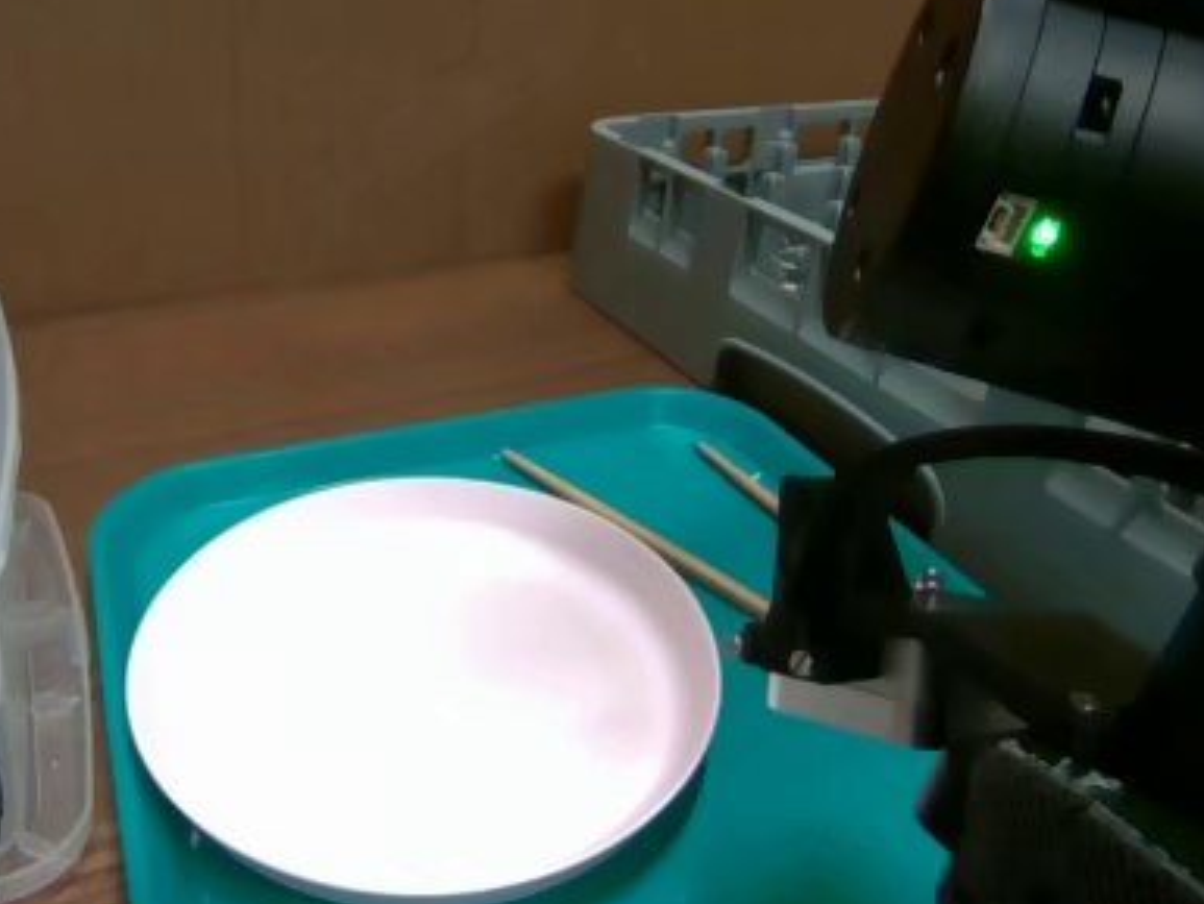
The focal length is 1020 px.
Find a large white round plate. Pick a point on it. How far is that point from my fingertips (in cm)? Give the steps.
Where the fingertips would meet: pixel (478, 776), depth ≈ 9.5 cm
Large white round plate: pixel (426, 677), depth ≈ 33.8 cm
Ahead = object depth − fingertip depth = 33.8 − 9.5 = 24.3 cm
Right of the fingertips ≈ -2.0 cm
Down from the fingertips ≈ 5.3 cm
Straight-line distance = √(ahead² + right² + down²) = √(24.3² + (-2.0)² + 5.3²) = 25.0 cm
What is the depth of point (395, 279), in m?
0.65
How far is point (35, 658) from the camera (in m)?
0.34
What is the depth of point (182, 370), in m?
0.53
